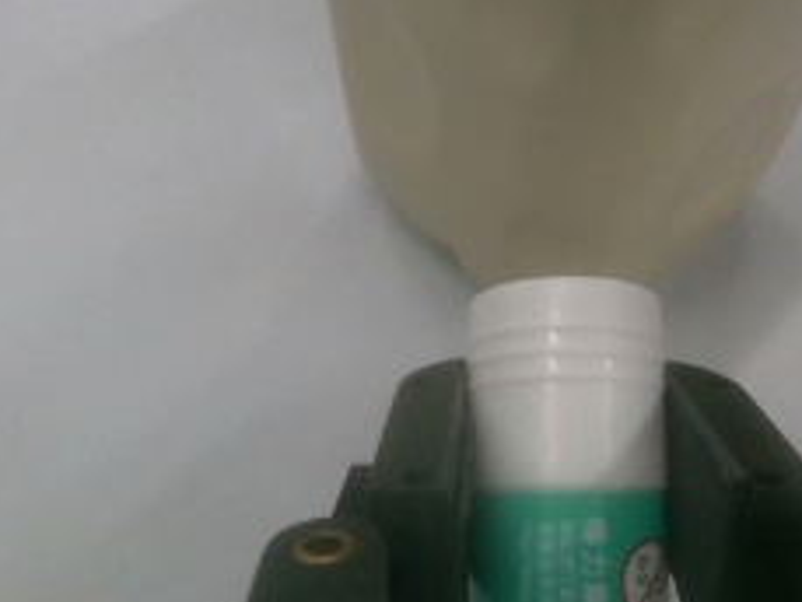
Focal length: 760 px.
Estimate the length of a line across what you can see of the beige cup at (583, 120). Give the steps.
True span ~ 8.9 cm
Edge pixels: (355, 120), (789, 120)
Span in the image = 789 - 355 = 434 px
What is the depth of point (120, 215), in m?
0.181
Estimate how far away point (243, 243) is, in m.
0.179
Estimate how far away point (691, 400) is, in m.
0.089
